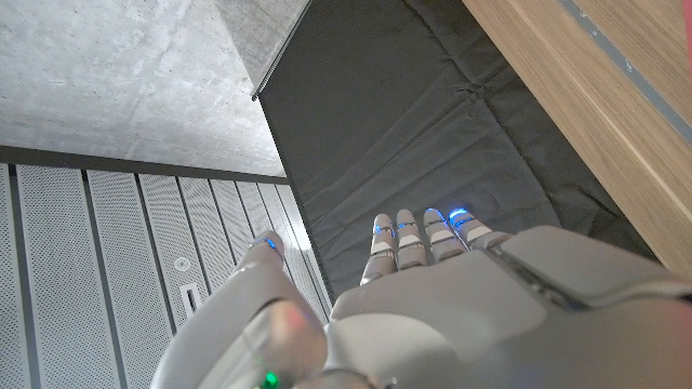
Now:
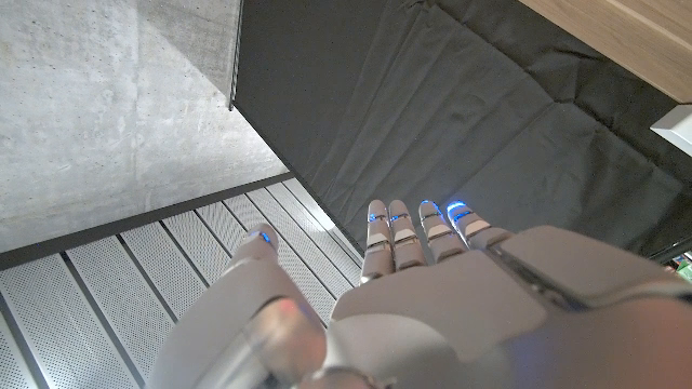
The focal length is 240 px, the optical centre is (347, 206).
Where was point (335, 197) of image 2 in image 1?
[324, 227]
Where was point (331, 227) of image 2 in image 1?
[306, 248]
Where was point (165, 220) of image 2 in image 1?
[142, 176]
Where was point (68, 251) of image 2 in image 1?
[19, 166]
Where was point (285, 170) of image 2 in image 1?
[283, 175]
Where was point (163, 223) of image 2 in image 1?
[138, 177]
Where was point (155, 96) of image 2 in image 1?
[184, 56]
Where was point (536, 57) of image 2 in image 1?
[560, 188]
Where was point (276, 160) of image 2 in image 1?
[277, 162]
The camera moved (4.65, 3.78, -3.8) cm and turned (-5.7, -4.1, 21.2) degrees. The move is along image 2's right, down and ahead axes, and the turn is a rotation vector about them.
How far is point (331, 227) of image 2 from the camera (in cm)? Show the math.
Match in image 1: (306, 248)
Lens distortion: small
Without the rotation = (306, 248) rotated by (5.7, 4.1, -21.2) degrees = (337, 233)
Shift in x = 337 - 331 = 6 px, too small to triangulate
Estimated depth ≈ 217.0 cm
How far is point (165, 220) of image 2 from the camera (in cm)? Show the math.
Match in image 1: (142, 176)
Lens distortion: small
Without the rotation = (142, 176) rotated by (5.7, 4.1, -21.2) degrees = (168, 224)
Shift in y = 224 - 220 = 4 px, too small to triangulate
Estimated depth ≈ 144.9 cm
